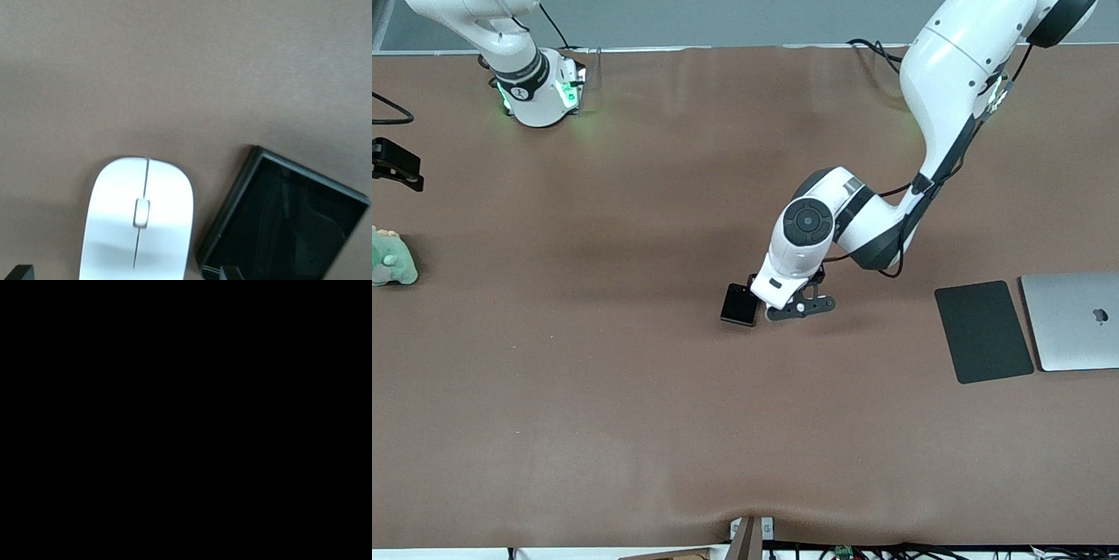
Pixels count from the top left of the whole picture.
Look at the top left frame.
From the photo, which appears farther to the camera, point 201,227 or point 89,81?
point 201,227

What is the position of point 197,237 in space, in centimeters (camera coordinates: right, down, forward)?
(0.6, 5.8, 20.9)

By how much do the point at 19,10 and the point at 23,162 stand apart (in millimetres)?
80

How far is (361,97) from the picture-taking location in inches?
8.13

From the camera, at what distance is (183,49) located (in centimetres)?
18.9

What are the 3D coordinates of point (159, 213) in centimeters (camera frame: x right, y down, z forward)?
(-1.4, 3.8, 18.0)

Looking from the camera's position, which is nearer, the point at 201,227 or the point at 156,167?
the point at 156,167

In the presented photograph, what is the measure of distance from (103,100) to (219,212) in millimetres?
90

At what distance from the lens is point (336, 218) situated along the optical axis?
0.200 metres

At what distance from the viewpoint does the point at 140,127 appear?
0.634 ft

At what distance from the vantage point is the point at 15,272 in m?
0.135

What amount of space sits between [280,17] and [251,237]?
0.388ft

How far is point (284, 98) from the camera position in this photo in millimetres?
201

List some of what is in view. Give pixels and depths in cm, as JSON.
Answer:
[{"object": "phone", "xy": [281, 225], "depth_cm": 19.6}, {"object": "mouse", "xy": [138, 247], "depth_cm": 17.9}]

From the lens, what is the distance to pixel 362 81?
0.673ft

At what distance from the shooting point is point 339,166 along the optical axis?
21.2 centimetres

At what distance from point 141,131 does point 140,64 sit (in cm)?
3.6
